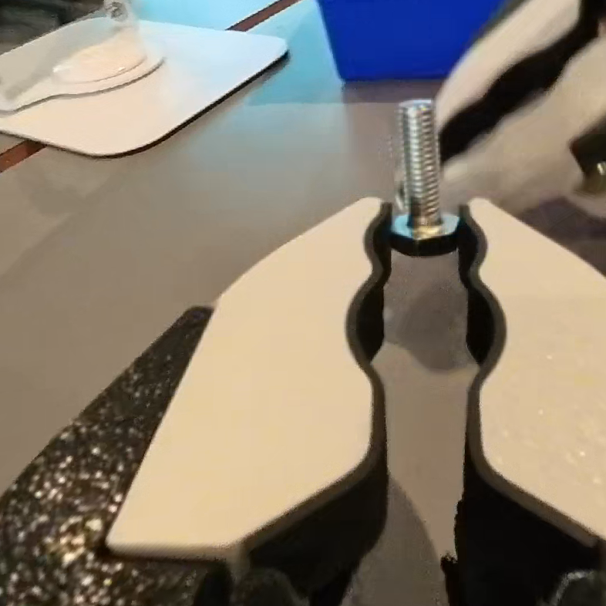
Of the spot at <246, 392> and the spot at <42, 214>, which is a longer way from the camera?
The spot at <42, 214>.
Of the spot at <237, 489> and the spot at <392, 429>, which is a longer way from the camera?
The spot at <392, 429>.
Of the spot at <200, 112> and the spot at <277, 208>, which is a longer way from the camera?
The spot at <200, 112>.
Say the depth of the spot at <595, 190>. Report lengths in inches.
About 7 in.
